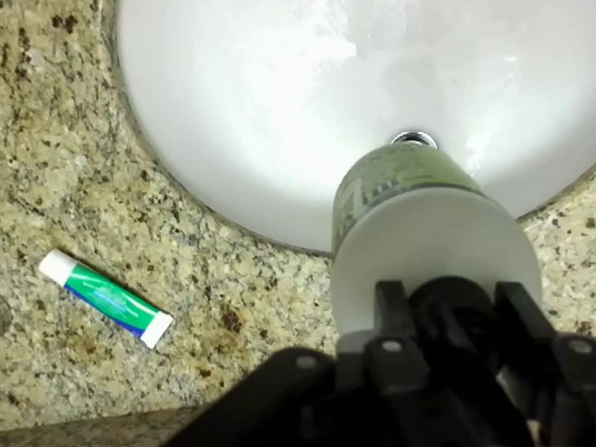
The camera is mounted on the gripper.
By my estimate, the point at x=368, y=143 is 46 cm from the camera.
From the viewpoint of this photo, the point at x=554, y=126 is 43 cm away.
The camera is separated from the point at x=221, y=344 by 53 cm.
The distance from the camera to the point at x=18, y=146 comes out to 52 cm.
